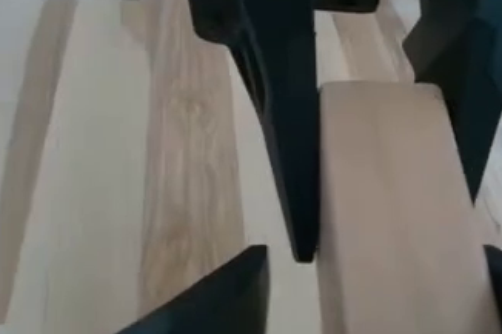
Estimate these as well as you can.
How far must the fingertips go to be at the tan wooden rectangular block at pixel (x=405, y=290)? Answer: 24 millimetres.
